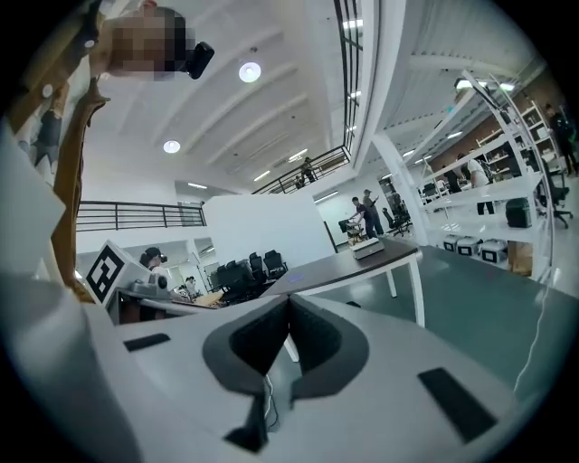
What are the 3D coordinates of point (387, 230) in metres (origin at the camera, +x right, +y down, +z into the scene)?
(4.484, 0.069, 5.511)

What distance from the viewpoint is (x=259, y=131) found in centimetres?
581.7

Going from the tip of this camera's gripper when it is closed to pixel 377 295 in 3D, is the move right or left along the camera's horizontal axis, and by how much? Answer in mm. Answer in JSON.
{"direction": "right", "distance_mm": 1181}

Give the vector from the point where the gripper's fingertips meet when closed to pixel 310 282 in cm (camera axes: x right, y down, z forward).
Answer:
(16.1, 35.3, 87.3)

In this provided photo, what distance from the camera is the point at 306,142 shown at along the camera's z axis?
7.730 meters

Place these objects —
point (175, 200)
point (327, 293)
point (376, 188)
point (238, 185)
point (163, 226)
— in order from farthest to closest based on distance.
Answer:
point (238, 185) > point (376, 188) > point (175, 200) > point (163, 226) > point (327, 293)

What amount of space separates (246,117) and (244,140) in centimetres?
130.5

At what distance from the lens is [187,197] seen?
21.093ft

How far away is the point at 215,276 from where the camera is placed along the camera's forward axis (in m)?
3.770

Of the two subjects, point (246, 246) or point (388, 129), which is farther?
point (246, 246)

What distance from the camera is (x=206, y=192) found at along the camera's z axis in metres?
7.420

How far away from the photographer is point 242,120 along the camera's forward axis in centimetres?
493.9

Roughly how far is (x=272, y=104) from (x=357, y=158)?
4320 mm

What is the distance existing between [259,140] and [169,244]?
20.748 feet

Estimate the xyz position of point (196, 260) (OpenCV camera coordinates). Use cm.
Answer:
(-279.1, 96.5, 356.0)

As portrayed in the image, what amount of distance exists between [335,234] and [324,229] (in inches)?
115.89

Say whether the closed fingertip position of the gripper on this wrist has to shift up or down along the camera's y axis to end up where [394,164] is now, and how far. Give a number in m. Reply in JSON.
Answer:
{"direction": "up", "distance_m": 1.300}

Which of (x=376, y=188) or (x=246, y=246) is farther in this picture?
(x=376, y=188)

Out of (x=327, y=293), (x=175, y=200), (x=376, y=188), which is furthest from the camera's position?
(x=376, y=188)

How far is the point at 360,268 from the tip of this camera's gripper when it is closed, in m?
0.900

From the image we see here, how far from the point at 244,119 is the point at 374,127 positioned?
5507mm

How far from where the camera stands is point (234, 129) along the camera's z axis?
5257 mm

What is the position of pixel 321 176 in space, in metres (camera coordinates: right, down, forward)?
(1.317, -2.181, 5.450)

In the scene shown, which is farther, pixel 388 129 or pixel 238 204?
pixel 238 204

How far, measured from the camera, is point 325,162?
5.463 metres

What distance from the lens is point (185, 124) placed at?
3869 millimetres

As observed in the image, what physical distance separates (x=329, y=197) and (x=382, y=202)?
252.0 centimetres
